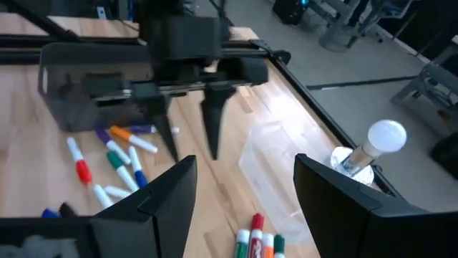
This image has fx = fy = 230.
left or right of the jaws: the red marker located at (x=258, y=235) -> right
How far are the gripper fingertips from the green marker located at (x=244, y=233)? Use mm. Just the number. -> 268
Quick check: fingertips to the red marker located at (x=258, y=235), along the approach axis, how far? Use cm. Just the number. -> 17.1
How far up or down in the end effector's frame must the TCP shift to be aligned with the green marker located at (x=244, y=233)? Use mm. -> 209 down
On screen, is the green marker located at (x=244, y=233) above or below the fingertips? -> below
